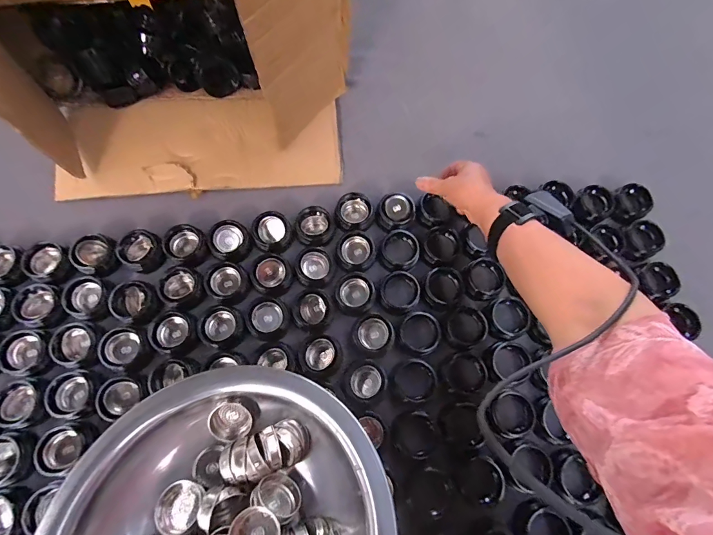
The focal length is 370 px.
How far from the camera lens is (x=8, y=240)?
0.599m

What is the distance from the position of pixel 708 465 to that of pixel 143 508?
0.457m

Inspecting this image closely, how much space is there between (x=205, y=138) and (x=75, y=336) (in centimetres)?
38.2

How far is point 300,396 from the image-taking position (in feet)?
1.335

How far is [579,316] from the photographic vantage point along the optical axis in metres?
0.340

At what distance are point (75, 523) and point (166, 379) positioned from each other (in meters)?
0.216

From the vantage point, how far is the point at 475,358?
56.6cm

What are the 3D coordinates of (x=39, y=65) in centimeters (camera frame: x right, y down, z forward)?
(-57.7, -36.8, 67.4)

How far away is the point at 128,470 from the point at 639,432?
1.448 feet

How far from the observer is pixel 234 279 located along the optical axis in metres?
0.590

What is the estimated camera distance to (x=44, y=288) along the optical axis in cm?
56.8

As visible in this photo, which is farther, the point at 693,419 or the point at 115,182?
the point at 115,182

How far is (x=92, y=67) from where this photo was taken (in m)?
0.637

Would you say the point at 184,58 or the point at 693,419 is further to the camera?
the point at 184,58

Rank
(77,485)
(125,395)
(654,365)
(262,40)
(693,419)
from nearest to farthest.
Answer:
(693,419), (654,365), (77,485), (262,40), (125,395)

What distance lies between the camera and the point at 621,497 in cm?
24.0

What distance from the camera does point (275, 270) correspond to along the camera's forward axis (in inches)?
23.89

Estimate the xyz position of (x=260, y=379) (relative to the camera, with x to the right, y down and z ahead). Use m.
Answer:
(-0.109, 0.128, 0.419)

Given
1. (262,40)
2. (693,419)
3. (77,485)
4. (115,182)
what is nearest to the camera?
(693,419)

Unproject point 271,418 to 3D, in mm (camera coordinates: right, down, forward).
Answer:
(-94, 168, 411)

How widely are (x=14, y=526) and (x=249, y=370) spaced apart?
0.397 metres

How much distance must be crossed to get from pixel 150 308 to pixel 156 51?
45.7 cm
